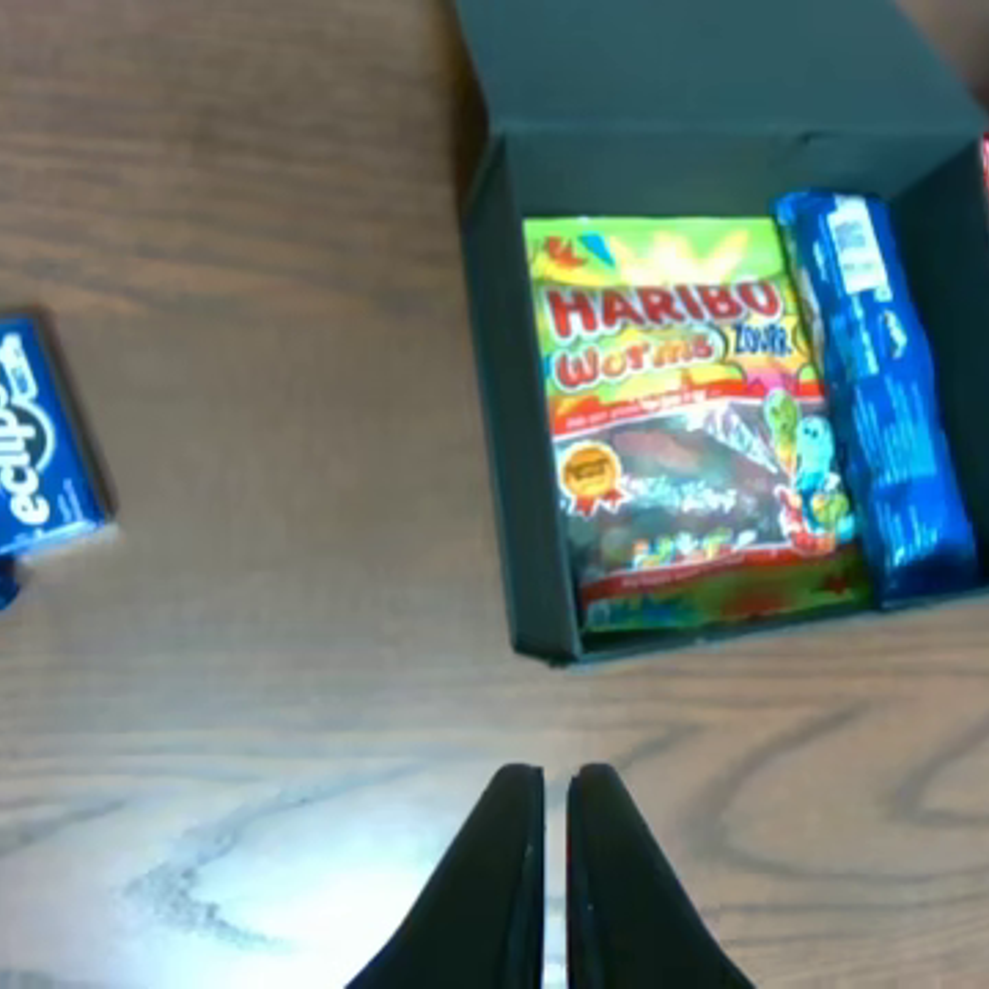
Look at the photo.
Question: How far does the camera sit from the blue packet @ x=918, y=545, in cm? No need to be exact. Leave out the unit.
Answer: 35

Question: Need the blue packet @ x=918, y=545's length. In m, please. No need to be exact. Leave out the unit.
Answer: 0.17

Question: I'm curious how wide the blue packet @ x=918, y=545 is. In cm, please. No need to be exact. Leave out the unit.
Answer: 4

